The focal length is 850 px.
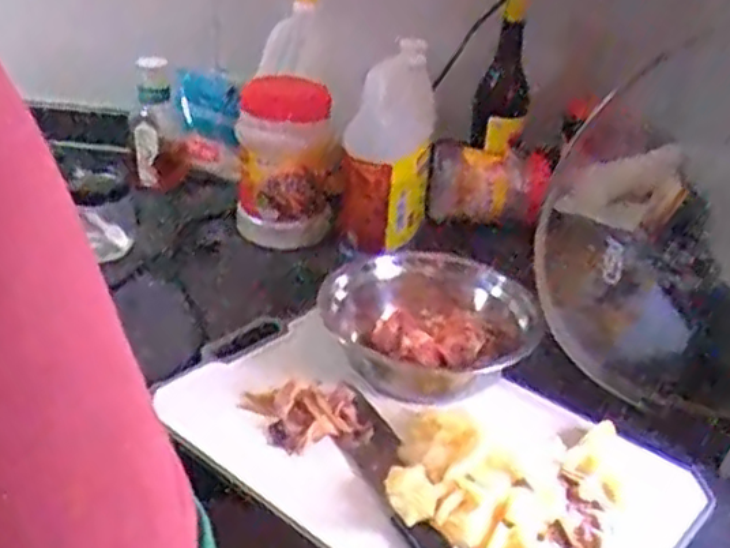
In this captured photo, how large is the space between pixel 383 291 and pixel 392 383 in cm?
10.4

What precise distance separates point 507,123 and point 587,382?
0.31 metres

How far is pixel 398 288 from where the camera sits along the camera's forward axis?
0.76 meters

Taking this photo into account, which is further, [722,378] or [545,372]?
[545,372]

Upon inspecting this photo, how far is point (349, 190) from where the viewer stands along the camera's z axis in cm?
88.0

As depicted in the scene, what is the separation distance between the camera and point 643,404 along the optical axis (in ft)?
2.35

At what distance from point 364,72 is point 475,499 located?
45.7cm

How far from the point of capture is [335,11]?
35.46 inches

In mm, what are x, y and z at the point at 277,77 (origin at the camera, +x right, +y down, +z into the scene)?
(-99, -222, 956)

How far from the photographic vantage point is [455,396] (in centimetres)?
66.5

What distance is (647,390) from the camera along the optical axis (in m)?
0.70

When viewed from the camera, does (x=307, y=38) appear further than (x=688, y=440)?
Yes

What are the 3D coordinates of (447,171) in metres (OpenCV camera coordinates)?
(0.098, -0.122, 1.015)

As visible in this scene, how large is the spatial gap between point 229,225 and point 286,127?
13.5cm

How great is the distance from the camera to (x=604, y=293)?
69.0 cm

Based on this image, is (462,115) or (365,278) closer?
(365,278)

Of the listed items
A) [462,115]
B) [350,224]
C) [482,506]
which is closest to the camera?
[482,506]

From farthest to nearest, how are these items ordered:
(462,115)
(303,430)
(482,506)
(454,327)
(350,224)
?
1. (462,115)
2. (350,224)
3. (454,327)
4. (303,430)
5. (482,506)

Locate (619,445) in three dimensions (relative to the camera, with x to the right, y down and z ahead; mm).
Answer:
(194, 131, 658)

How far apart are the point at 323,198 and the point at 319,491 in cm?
37.5

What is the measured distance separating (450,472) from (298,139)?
45.7cm

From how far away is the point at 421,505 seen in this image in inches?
22.28

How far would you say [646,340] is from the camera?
2.231 feet
